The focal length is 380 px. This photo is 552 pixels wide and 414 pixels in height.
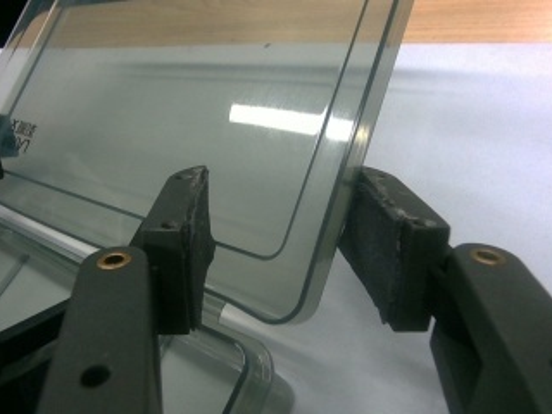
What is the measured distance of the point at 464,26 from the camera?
199 millimetres

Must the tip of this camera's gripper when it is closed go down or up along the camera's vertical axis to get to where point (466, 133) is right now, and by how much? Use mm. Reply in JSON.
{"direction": "up", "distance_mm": 34}

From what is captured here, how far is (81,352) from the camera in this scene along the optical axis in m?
0.049

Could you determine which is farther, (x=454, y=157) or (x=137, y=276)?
(x=454, y=157)

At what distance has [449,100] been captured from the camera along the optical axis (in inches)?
5.76

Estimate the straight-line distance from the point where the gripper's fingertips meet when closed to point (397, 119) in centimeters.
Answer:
7.2

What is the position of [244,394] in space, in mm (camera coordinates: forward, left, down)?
(71, 6, 36)

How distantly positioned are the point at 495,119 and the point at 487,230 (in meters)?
0.045

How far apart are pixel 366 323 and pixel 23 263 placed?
0.157m

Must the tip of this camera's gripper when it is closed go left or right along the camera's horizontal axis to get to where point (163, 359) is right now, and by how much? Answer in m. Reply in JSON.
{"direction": "left", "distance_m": 0.038}

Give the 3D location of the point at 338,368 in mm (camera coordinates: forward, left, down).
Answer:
(106, -17, 45)

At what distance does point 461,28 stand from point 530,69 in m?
0.069

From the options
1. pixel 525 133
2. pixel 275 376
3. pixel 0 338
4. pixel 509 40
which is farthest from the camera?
pixel 509 40

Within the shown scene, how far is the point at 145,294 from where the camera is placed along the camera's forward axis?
61 mm

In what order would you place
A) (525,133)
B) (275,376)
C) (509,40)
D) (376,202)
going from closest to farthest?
(376,202) → (275,376) → (525,133) → (509,40)

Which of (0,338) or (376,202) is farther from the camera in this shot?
(376,202)

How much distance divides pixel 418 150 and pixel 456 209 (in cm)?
2.7

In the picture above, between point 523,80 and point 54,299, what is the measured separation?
20.1 centimetres

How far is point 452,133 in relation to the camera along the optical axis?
0.138m

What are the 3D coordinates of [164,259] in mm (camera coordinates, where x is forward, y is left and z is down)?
(72, 22, 10)

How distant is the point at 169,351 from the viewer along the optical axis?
4.78 inches

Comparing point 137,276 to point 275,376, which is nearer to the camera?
point 137,276

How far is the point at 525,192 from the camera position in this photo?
0.387 ft

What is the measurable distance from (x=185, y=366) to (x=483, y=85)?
0.481 feet

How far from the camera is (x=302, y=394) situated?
10.5cm

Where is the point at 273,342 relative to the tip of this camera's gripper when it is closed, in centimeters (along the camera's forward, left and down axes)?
(0.2, 0.2, 3.3)

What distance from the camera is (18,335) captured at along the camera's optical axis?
60mm
